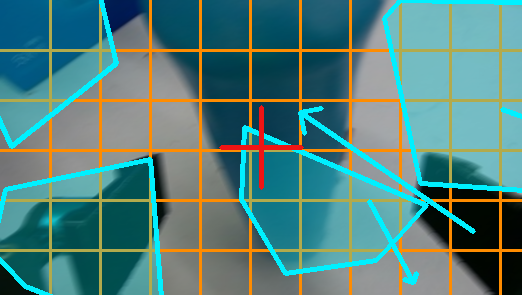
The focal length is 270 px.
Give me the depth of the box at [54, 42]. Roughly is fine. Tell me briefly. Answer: 12 inches from the camera.
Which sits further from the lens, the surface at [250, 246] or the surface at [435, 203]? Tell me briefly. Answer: Probably the surface at [250, 246].
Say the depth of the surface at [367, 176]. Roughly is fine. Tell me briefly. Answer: It's roughly 8 inches from the lens.
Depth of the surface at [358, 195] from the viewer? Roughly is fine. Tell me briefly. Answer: About 7 inches from the camera.
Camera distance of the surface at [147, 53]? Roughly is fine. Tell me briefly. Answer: 12 inches from the camera.
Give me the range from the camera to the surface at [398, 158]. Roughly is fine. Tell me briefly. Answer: 8 inches, roughly.
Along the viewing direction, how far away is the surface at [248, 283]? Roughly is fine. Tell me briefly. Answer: Roughly 6 inches.
